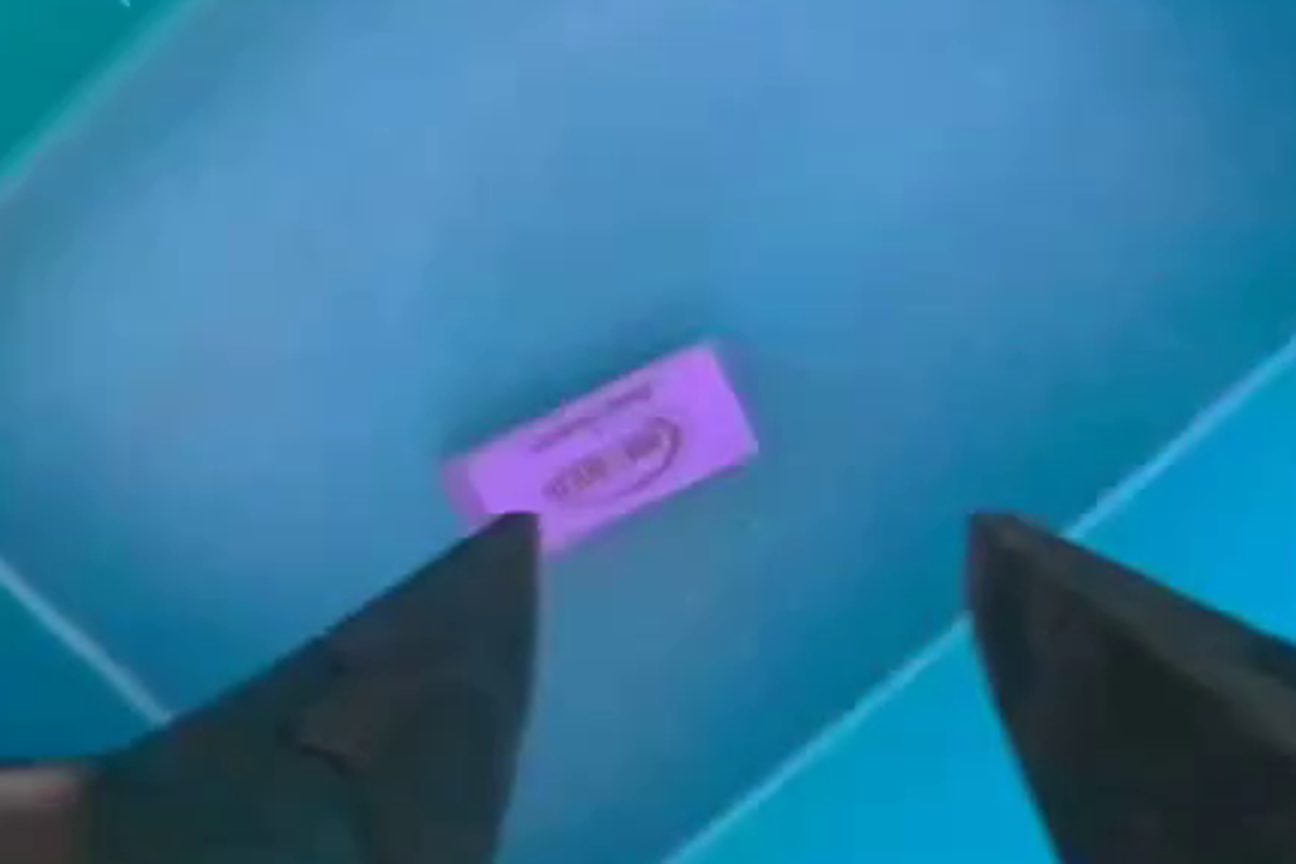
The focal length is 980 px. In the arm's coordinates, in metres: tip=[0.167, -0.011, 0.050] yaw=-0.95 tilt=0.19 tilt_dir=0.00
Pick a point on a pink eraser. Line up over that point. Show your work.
Pink eraser: pixel (584, 466)
Where the gripper would land: (696, 446)
Error right in the picture ≈ -0.019 m
Error up in the picture ≈ -0.004 m
Picture right, in the arm's axes = (cos(yaw), sin(yaw)) = (cos(-0.95), sin(-0.95)) = (0.582, -0.813)
Picture up, in the arm's axes = (-sin(yaw), cos(yaw)) = (0.813, 0.582)
Move = error right × picture right + error up × picture up = -0.019 × (0.582, -0.813) + (-0.004) × (0.813, 0.582) = (-0.014, 0.013) m
New position = tip + move = (0.167, -0.011) + (-0.014, 0.013) = (0.153, 0.002) m
Distance to move = √((-0.014)² + 0.013²) = 0.019 m
Lined up before the move (within 0.02 m)? 0.019 < 0.02, so yes
